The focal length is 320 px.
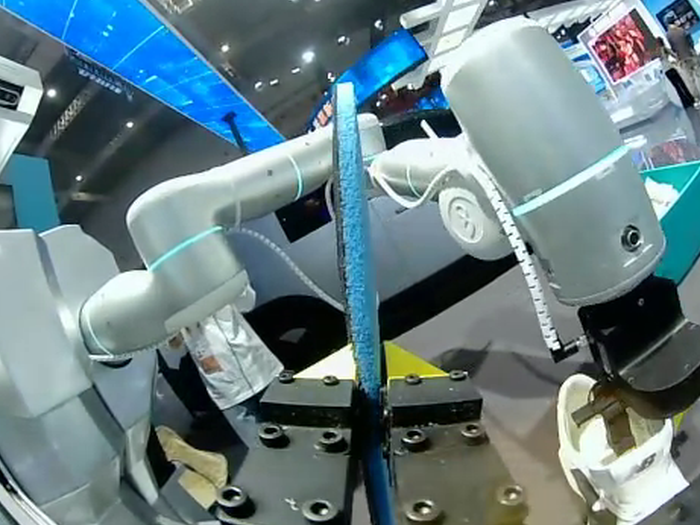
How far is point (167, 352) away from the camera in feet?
9.554

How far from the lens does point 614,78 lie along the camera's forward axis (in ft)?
13.462

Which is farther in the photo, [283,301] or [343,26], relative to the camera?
[343,26]

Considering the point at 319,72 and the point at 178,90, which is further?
the point at 319,72

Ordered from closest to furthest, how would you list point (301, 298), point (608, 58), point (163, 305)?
point (163, 305) → point (301, 298) → point (608, 58)

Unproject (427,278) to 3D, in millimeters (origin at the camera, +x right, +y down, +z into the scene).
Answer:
(659, 142, 2705)

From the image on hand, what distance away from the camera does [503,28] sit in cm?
14.1

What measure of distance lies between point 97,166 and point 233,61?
357.7 cm

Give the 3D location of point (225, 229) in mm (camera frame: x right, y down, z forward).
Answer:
(-178, -44, 435)

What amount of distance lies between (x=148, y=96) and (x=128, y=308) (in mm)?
6387

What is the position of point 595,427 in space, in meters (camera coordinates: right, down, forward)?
(0.194, 0.143, 0.179)

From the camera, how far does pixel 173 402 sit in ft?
11.551

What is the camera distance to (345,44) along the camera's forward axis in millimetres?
5747

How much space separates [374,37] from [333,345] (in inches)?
251.60

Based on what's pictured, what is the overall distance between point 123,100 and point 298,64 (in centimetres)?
376.1

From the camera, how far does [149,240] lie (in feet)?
1.220

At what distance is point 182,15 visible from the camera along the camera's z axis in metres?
3.645

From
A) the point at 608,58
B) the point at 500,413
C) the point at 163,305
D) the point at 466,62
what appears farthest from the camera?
the point at 608,58

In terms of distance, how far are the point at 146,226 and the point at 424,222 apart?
2442mm

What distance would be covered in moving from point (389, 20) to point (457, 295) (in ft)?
19.599

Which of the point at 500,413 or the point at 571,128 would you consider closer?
the point at 571,128

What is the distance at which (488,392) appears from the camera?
51.0 centimetres

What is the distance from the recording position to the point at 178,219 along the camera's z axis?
0.381m
